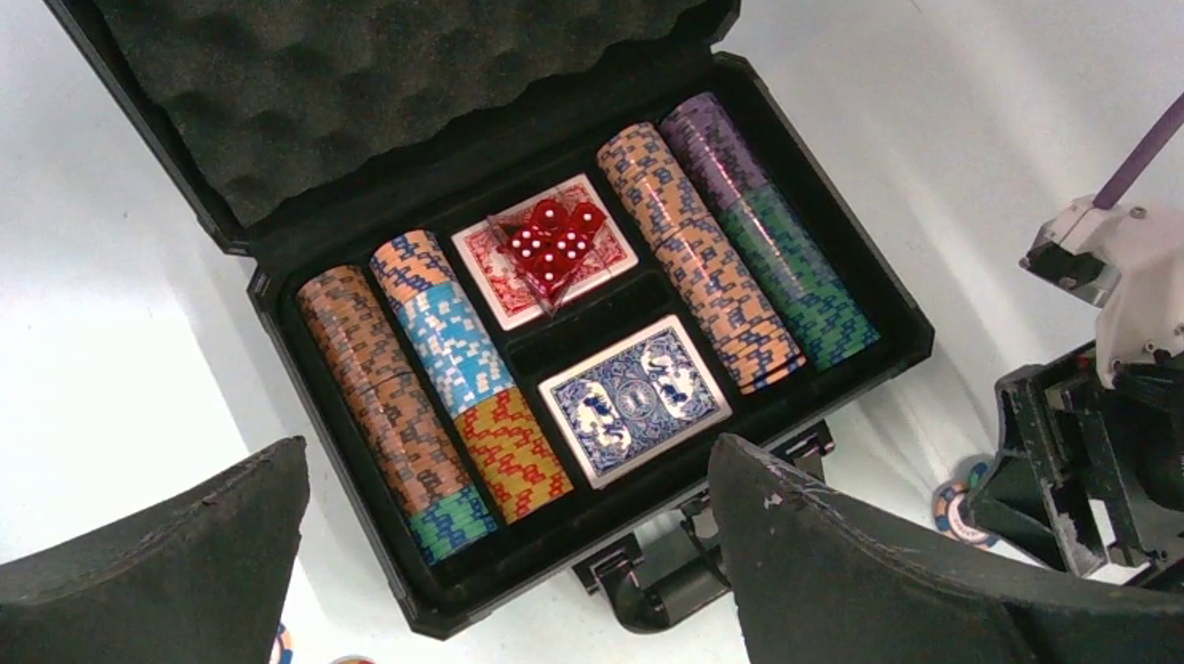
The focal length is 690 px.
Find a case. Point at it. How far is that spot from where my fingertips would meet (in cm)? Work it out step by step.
Where the fingertips would meet: at (505, 456), depth ≈ 14.9 cm
Case: at (355, 115), depth ≈ 34.0 cm
Forward = object depth − fingertip depth = 34.0 − 14.9 = 19.1 cm
Right of the fingertips ≈ -7.7 cm
Down from the fingertips ≈ -14.4 cm
Distance = √(forward² + right² + down²) = √(19.1² + (-7.7)² + (-14.4)²) = 25.1 cm
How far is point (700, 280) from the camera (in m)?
0.385
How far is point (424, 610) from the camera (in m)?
0.331
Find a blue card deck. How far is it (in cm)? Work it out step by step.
Pixel: (636, 398)
Opposite edges: (566, 437), (702, 363)
Apparent size = √((702 − 566)² + (437 − 363)²) = 155 px
Physical size ≈ 8.8 cm
Depth = focal length × physical size / apparent size = 690 × 8.8 / 155 = 39.2 cm
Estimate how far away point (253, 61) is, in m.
0.296
